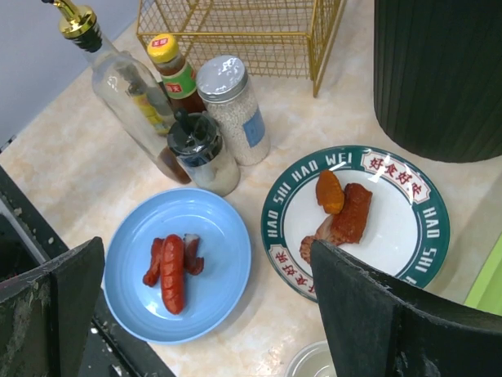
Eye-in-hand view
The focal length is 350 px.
Q1. In a horizontally flipped, selfie-style version of this photo, is the gold cap at pixel 163,48 on the left or right?
A1. Right

Q2. If a list named the gold cap at pixel 163,48 as the bulky one and the silver-lidded jar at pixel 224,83 as the compact one, would the list contain an error?
A2. Yes

Q3. Would the test x < width / 2 evaluate to true for the gold cap at pixel 163,48?
A3. Yes

